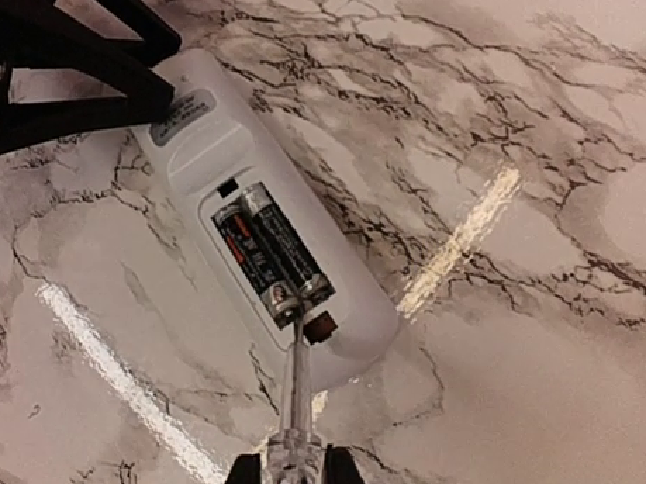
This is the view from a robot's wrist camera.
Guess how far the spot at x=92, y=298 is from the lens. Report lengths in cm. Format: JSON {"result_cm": 18.2}
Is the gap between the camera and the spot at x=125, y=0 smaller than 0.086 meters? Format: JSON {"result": false}
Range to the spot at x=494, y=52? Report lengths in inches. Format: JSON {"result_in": 7.1}
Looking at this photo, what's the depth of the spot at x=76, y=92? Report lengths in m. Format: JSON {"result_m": 0.205}
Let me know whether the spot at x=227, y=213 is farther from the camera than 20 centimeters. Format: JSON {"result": false}
